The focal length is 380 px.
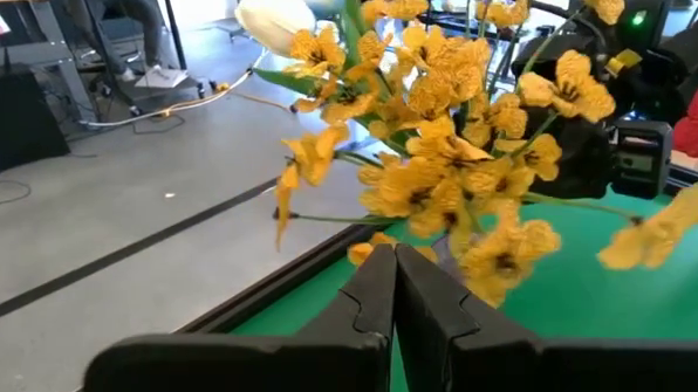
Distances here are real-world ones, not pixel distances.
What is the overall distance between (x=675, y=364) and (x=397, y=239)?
1.375ft

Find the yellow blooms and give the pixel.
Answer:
(436, 141)

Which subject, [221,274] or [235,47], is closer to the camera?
[221,274]

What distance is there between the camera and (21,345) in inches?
52.21

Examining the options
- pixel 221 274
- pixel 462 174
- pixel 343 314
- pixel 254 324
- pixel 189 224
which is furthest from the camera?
pixel 189 224

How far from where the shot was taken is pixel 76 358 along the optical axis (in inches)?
50.81

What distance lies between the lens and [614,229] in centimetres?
46.8

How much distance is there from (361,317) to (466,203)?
0.147 m

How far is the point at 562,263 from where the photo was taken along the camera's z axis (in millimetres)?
420

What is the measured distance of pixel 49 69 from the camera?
8.051ft

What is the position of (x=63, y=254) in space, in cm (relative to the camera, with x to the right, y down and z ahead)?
(-125.3, 25.8, 168.6)

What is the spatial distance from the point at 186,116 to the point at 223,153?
718 millimetres

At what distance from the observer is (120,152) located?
7.985 feet

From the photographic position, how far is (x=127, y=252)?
171.7 centimetres

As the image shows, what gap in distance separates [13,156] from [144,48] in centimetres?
133.1

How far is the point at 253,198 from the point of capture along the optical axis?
2.059m

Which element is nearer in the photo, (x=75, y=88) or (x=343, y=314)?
(x=343, y=314)

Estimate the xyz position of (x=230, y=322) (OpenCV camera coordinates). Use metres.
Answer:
(-0.108, 0.115, 0.347)
